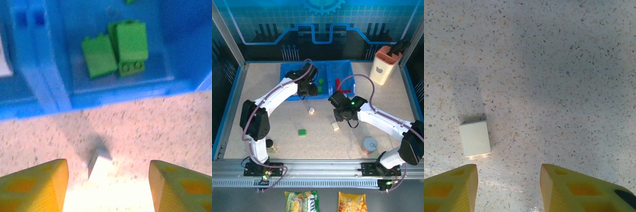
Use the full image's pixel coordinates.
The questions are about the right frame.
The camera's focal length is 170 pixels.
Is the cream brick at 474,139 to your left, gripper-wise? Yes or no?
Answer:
Yes
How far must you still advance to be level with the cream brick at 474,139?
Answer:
95 mm
